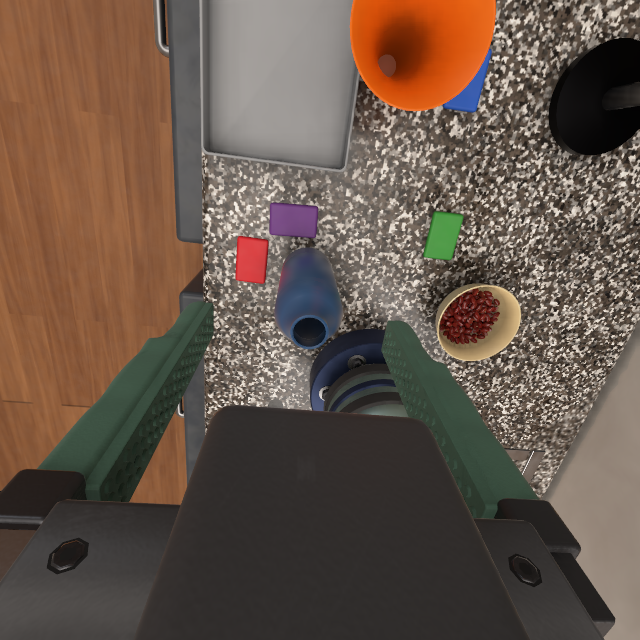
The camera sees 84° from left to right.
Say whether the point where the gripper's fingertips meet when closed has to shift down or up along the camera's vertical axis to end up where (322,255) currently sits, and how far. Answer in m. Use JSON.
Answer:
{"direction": "up", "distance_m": 0.085}

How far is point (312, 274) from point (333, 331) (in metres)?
0.062

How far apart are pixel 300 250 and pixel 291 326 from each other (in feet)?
0.557

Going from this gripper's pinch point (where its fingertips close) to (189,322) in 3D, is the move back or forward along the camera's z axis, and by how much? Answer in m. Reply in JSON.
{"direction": "back", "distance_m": 0.029}

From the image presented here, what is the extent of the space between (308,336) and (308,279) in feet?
0.216

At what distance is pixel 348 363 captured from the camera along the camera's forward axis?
18.98 inches

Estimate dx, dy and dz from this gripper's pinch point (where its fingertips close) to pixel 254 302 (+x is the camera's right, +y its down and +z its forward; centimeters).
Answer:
(-8.2, -2.8, 32.2)

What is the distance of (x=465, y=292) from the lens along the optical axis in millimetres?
475

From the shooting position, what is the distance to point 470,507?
0.272ft

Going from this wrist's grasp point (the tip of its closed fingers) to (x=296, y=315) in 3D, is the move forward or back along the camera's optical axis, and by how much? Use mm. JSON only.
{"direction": "forward", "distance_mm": 146}

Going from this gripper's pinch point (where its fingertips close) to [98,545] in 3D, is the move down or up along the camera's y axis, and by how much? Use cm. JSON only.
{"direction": "down", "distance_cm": 2.9}

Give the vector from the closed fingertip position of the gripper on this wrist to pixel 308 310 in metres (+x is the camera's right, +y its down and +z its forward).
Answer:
(-0.001, -0.012, 0.145)

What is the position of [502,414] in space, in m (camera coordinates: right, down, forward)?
(0.307, 0.159, 0.594)

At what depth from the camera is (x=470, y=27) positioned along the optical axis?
0.282 m

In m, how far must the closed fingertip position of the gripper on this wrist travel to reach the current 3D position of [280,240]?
0.310

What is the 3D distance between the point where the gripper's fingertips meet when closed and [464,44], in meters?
0.290

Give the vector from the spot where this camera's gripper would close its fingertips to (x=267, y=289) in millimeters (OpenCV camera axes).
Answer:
(-63, -45, 315)

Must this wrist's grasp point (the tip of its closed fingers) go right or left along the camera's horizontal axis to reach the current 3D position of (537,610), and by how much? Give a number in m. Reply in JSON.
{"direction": "right", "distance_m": 0.040}

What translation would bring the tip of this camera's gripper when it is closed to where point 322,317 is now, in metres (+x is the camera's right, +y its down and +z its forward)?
(0.011, -0.006, 0.143)

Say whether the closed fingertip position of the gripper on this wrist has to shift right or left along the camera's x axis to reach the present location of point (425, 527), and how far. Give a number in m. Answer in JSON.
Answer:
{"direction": "right", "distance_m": 0.020}
